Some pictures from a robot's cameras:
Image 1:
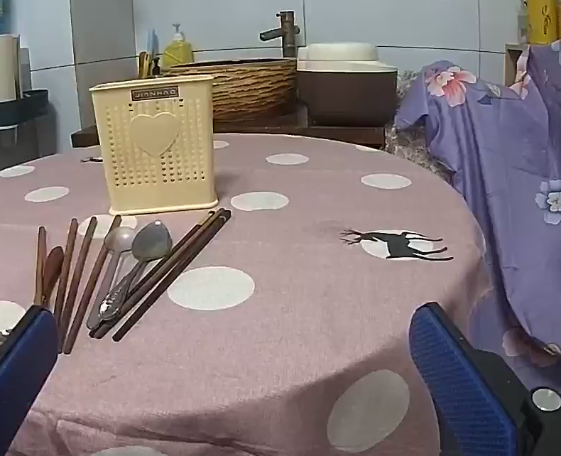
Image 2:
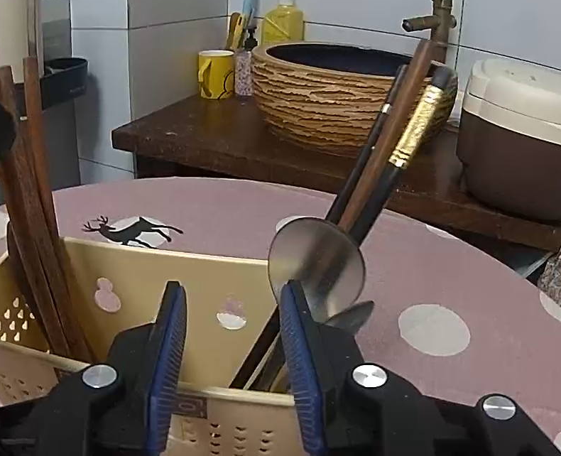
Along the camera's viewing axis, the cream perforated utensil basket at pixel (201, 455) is 153 millimeters out.
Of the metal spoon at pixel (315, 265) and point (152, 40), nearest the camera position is the metal spoon at pixel (315, 265).
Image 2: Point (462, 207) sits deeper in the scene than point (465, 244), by 85 millimeters.
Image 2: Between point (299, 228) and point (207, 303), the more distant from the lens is point (207, 303).
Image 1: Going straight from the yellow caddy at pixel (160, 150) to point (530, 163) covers 861 millimeters.
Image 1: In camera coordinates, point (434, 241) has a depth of 427 millimeters.
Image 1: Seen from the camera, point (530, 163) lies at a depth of 919 millimeters.
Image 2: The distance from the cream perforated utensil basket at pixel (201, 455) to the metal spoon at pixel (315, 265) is 88 millimeters.
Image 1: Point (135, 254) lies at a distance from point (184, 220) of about 101 millimeters.
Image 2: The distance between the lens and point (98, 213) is 499 millimeters.
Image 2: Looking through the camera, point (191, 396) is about 129 millimeters away.
